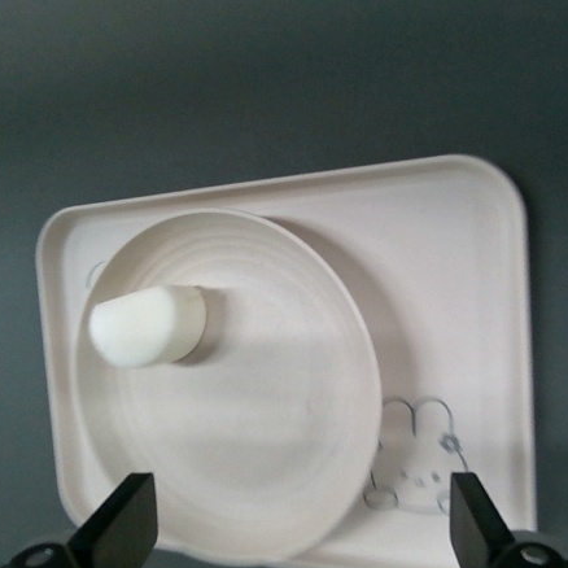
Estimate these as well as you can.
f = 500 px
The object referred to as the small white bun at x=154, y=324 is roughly 0.060 m long.
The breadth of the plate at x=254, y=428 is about 0.196 m.
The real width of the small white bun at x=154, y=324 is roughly 0.040 m.
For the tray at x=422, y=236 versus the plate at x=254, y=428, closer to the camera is the tray.
